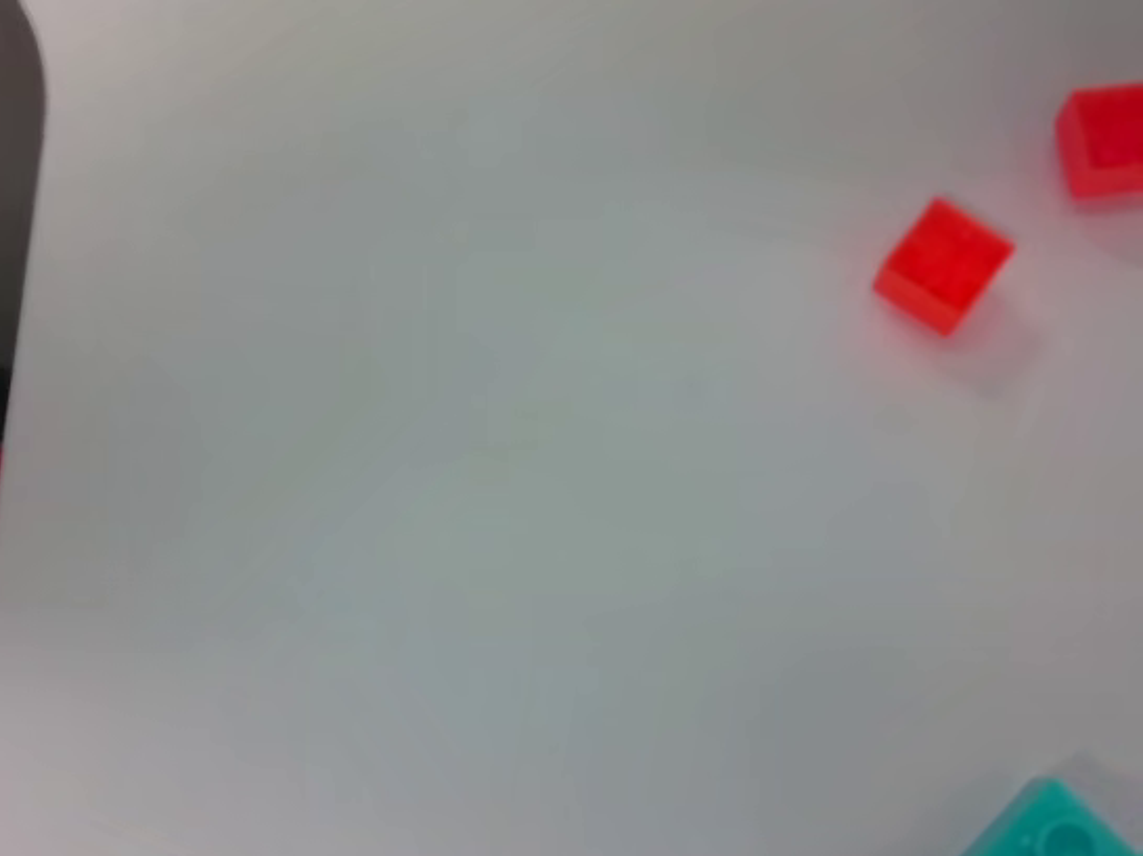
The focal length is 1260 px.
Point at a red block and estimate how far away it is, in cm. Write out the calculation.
Location: (949, 256)
Opposite edges: (905, 238), (978, 293)
Size in pixels = sqrt((978 - 905)^2 + (293 - 238)^2) = 91 px
Real size: about 1.5 cm
Distance = focal length * real size / size in pixels = 1260 * 1.5 / 91 = 20.8 cm
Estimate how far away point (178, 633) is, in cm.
22.4
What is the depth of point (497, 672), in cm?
21.7
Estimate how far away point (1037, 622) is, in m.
0.210
